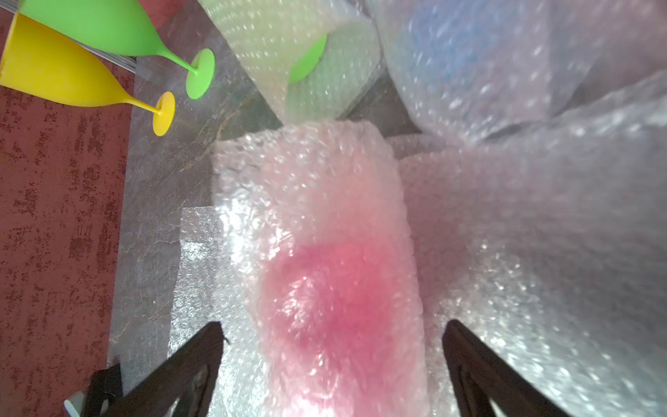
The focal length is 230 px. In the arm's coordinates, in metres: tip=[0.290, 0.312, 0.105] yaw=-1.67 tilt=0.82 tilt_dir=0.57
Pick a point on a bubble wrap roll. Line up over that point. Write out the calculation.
Bubble wrap roll: pixel (490, 64)
Spot straight below the gripper: (335, 335)
Offset right in the image ≈ 0.062 m
Offset up in the image ≈ 0.102 m
Image right, in the arm's axes = (cos(yaw), sin(yaw)) = (cos(-1.67), sin(-1.67)) = (-0.099, -0.995)
Image up, in the arm's axes = (-sin(yaw), cos(yaw)) = (0.995, -0.099)
Move = offset right × image right + offset up × image up = 0.062 × (-0.099, -0.995) + 0.102 × (0.995, -0.099) = (0.095, -0.072) m
Target = tip + move = (0.290, 0.312) + (0.095, -0.072) = (0.385, 0.240) m
Distance to move = √(0.095² + (-0.072)²) = 0.119 m
Lined up to begin with (within 0.02 m)? 0.119 ≥ 0.02, so no
